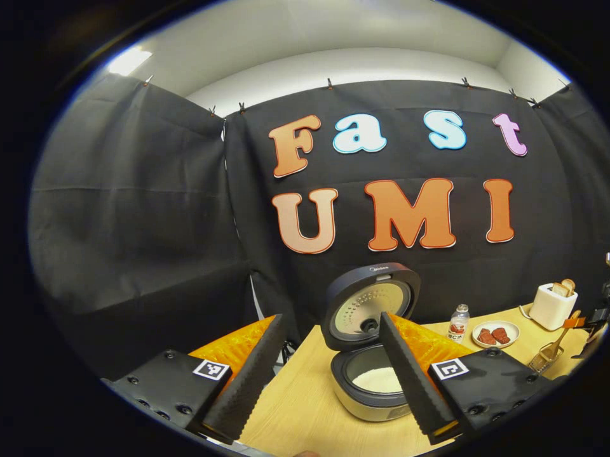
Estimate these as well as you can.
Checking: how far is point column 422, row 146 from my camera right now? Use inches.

26.0

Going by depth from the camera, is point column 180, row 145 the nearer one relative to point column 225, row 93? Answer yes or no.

Yes

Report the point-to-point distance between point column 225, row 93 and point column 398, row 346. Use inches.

66.7

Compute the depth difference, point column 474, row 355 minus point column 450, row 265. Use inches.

-23.8

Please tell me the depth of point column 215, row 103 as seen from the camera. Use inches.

44.1

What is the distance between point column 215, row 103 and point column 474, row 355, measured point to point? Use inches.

67.7

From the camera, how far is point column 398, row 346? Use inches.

3.7

